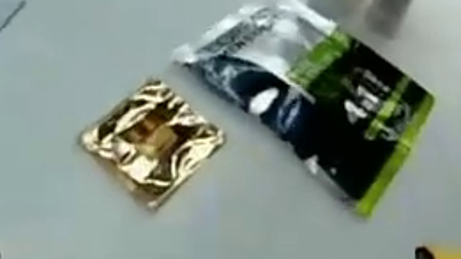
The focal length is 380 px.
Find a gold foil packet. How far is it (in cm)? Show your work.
Position in the image: (151, 141)
Edge pixels: (116, 175), (188, 104)
Span in pixels = √((188 - 116)² + (175 - 104)²) = 101 px
True span ≈ 6.0 cm
Depth = focal length × true span / span in pixels = 380 × 6.0 / 101 = 22.6 cm
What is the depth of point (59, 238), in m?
0.173
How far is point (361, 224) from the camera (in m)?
0.184
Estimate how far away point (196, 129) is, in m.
0.216
